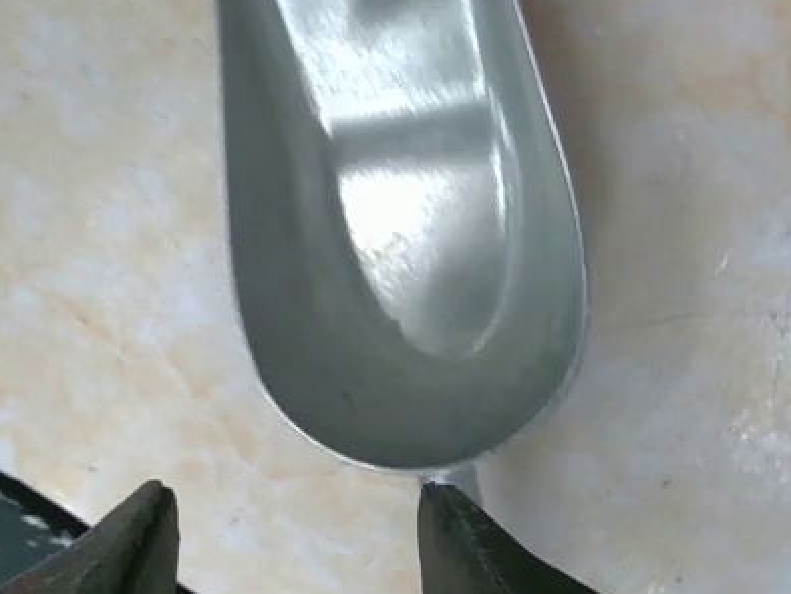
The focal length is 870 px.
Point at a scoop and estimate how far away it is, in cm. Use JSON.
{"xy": [399, 196], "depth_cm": 22.5}
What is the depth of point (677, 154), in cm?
20.2
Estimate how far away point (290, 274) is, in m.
0.223
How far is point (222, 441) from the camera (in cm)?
26.2
